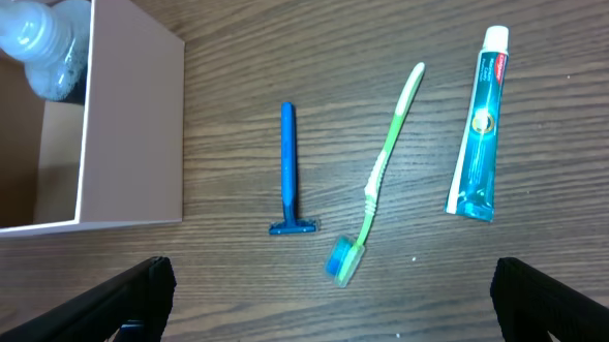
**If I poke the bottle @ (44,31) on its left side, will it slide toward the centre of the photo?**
yes

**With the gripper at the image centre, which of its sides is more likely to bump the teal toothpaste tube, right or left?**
right

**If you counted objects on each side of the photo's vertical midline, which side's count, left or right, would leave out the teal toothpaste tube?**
left

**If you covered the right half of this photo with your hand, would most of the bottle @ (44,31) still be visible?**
yes

